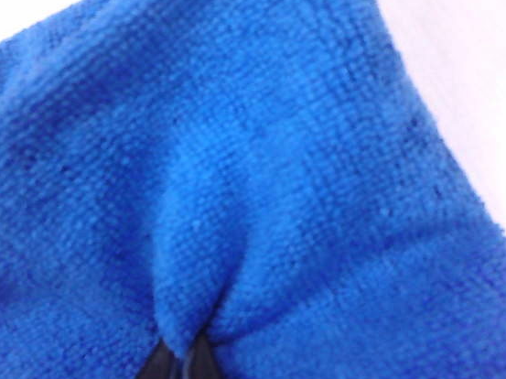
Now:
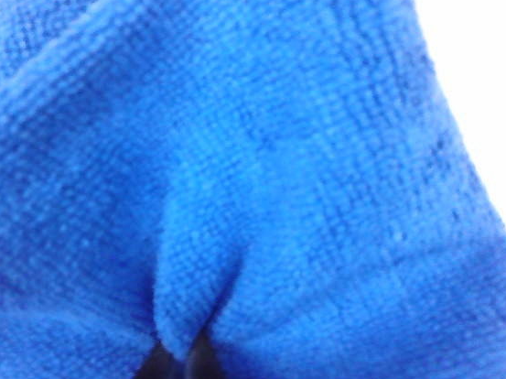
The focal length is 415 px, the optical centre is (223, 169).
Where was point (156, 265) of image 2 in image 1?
moved
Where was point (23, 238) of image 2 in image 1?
moved
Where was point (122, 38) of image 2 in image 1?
moved
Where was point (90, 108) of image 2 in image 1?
moved
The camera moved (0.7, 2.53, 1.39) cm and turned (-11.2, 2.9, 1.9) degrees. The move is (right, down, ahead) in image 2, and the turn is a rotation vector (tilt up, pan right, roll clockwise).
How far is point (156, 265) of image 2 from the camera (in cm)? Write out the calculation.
Same point in image 1: it moved, so can't triangulate
Estimated depth ≈ 9.0 cm
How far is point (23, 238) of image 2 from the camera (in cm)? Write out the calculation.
Same point in image 1: it moved, so can't triangulate
Estimated depth ≈ 8.5 cm
